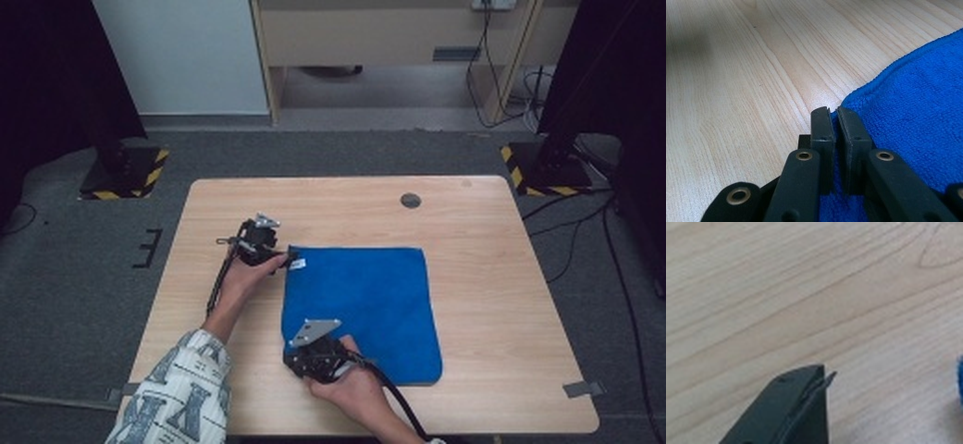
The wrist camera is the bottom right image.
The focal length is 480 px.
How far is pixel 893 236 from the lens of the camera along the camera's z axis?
0.15 metres

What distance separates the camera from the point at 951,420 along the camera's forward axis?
115 millimetres

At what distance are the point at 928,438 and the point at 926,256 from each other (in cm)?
5.8

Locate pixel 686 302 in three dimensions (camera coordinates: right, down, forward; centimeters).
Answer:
(-3.4, -0.8, 14.5)

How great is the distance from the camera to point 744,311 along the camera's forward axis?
141 millimetres

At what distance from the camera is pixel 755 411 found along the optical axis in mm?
81

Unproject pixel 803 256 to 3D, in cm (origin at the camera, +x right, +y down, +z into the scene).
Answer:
(-0.2, -2.3, 14.9)

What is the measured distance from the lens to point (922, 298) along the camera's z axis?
5.35 inches

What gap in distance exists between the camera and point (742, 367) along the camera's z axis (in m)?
0.13

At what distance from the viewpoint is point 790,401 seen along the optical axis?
0.08 metres

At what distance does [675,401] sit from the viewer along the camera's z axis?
12.9 centimetres

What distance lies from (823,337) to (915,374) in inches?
1.08

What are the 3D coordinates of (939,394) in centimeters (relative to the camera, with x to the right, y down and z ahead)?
(3.2, 1.6, 11.9)

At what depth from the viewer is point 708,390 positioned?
0.13 meters
